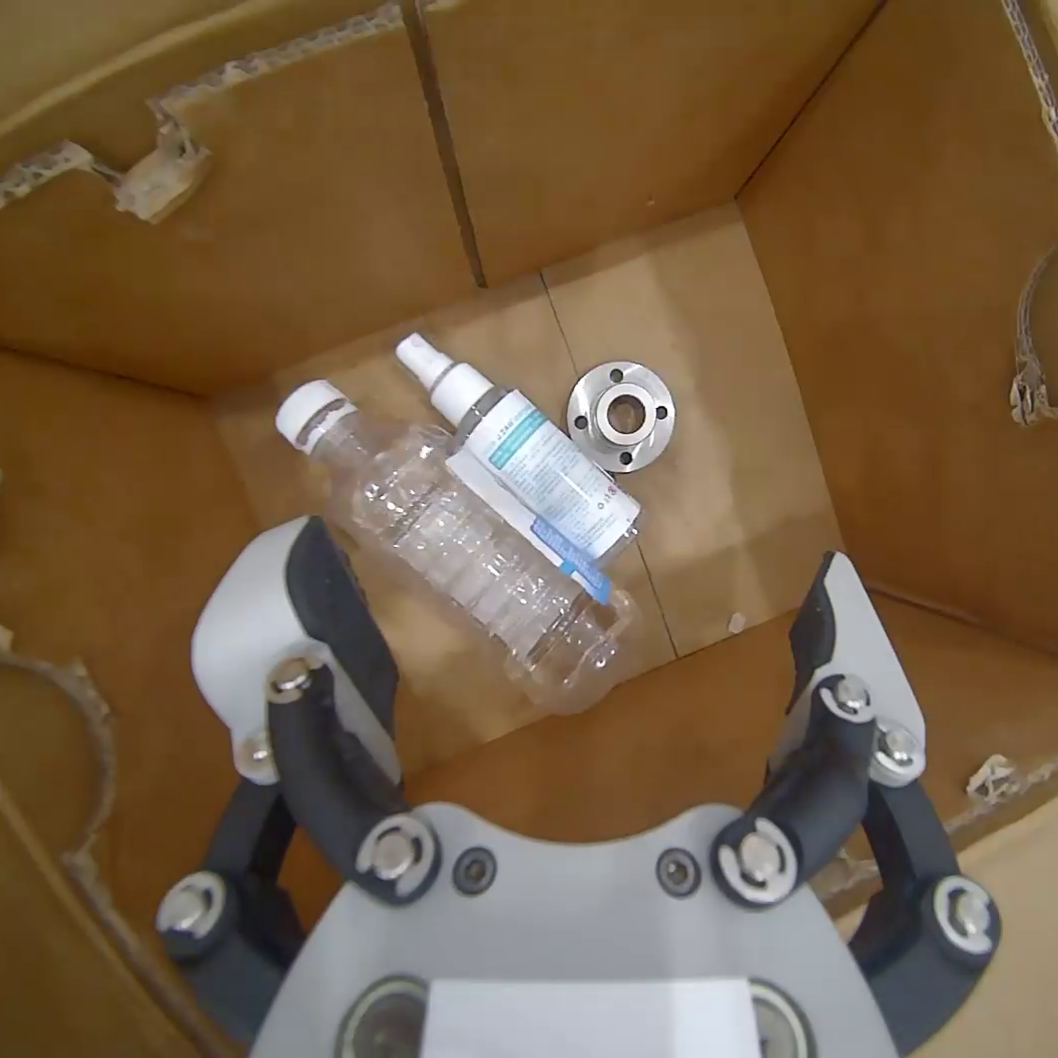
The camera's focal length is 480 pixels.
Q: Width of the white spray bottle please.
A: 0.036m.
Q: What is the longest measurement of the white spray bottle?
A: 0.143m.
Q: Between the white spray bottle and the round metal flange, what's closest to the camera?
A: The white spray bottle.
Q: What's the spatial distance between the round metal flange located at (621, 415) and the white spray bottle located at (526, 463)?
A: 0.064m.
